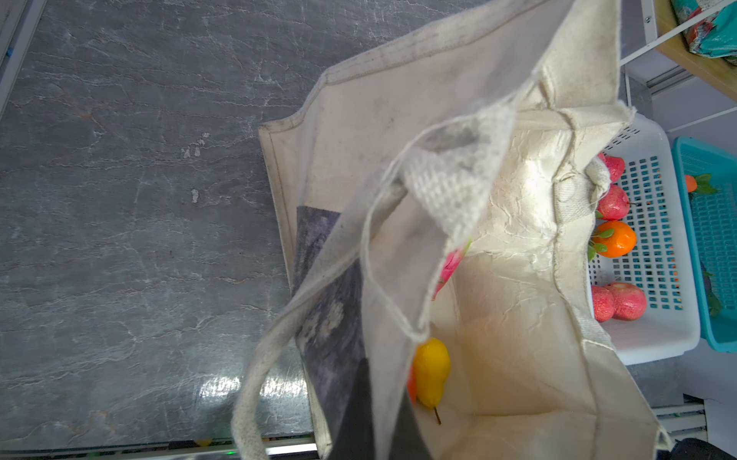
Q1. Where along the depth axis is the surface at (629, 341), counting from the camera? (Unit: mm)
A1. About 372 millimetres.

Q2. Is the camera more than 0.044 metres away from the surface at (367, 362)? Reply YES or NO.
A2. YES

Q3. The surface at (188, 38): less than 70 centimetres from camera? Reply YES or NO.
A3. YES

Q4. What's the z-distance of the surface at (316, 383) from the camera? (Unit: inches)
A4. About 4.9 inches from the camera.

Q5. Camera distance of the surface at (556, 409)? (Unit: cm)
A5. Estimated at 23.2 centimetres.

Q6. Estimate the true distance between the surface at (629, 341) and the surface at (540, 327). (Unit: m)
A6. ~0.230 metres

